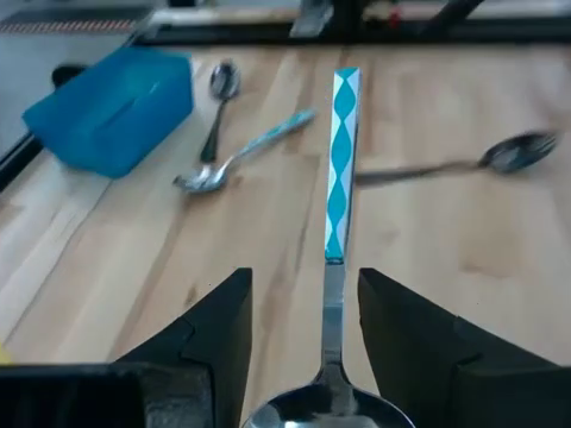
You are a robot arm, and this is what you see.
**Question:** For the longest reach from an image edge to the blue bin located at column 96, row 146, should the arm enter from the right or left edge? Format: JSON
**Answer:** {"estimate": "right"}

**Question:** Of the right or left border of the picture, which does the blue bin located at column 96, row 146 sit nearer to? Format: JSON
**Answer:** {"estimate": "left"}

